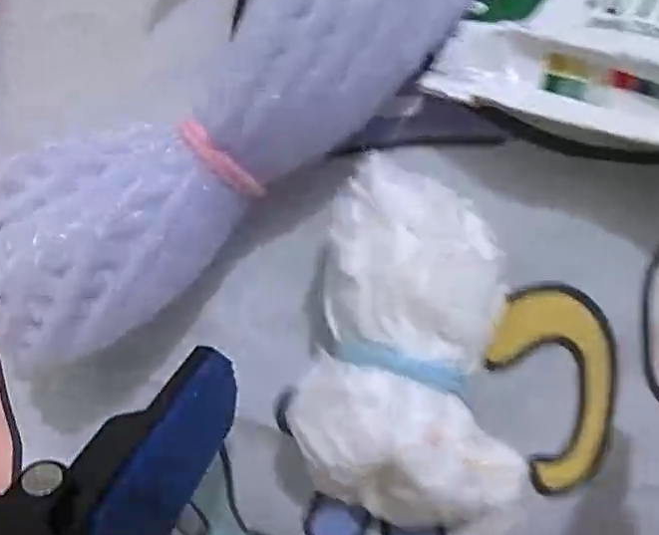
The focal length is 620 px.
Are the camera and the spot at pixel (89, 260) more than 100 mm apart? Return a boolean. True
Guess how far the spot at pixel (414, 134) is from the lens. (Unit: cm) 15.6 cm.
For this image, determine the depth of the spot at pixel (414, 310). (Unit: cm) 12.7 cm.
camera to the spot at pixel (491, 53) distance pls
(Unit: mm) 135 mm.
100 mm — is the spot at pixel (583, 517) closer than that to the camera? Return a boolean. False
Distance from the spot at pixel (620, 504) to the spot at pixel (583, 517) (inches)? 0.4 in.
